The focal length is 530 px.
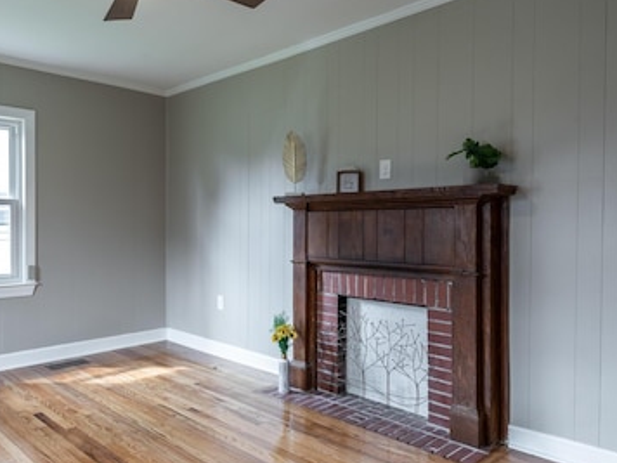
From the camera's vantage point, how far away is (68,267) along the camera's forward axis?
4307mm

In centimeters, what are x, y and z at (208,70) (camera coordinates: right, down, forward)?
(-87, -138, 447)

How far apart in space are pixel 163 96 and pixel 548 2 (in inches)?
135

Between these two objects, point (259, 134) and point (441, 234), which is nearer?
point (441, 234)

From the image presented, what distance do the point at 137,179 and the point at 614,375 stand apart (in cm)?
391

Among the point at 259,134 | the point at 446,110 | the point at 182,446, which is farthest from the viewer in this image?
the point at 259,134

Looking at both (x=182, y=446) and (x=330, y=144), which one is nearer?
(x=182, y=446)

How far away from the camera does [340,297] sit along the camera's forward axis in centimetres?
362

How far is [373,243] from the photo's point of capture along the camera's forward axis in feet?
11.0

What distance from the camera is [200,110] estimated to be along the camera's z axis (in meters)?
4.76

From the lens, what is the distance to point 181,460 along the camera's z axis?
2.54 meters

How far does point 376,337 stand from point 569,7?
81.5 inches

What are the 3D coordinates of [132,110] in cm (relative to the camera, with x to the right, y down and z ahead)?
(-167, -115, 481)

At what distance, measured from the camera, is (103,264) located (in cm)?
457

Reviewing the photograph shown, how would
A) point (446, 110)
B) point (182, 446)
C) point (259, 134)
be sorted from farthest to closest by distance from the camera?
point (259, 134)
point (446, 110)
point (182, 446)

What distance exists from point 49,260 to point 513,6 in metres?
3.73

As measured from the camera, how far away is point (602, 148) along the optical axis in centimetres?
273

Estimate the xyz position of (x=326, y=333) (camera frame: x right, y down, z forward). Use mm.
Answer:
(106, 704, 3654)

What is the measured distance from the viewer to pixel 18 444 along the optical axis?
2581 millimetres

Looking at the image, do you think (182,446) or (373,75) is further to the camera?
(373,75)

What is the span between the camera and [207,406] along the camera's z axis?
3303 mm

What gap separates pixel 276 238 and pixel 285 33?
148cm

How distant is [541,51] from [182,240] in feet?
10.8
